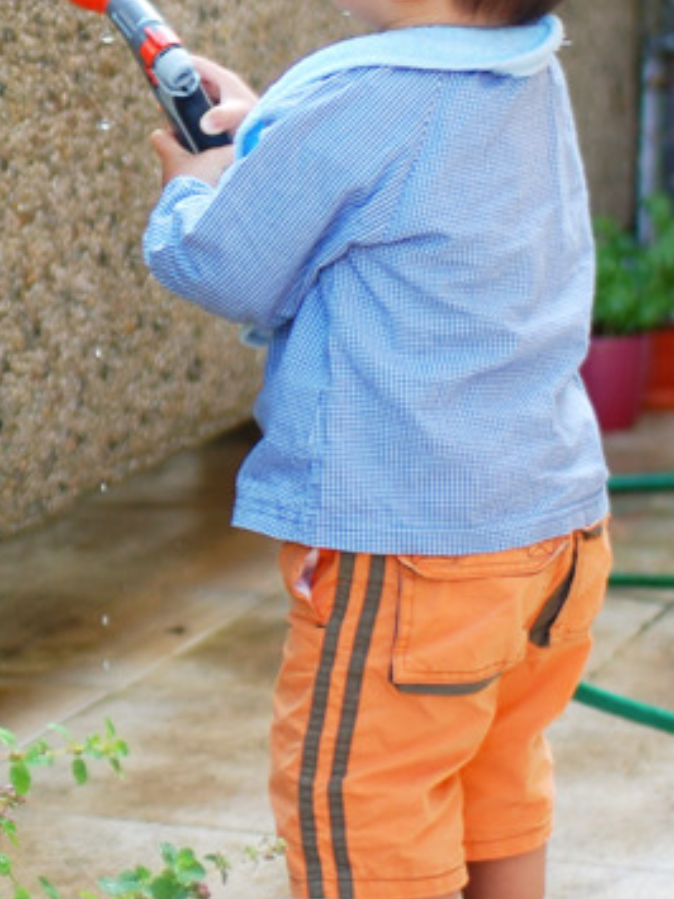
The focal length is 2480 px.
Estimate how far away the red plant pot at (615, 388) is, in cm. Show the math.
Edge pixels: (615, 335), (615, 431)
Physical size ≈ 20.8 cm
Apparent size = 431 − 335 = 96 px
Distance = focal length × physical size / apparent size = 2480 × 20.8 / 96 = 537.3 cm
